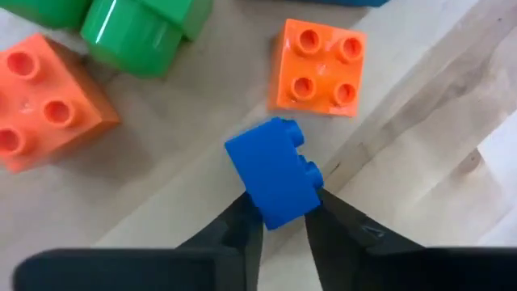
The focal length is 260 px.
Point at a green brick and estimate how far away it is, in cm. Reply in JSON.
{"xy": [142, 32], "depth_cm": 7.6}
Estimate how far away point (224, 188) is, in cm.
11.3
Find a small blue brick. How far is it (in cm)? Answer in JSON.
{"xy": [275, 175], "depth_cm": 8.2}
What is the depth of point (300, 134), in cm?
8.6
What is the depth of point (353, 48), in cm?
9.8
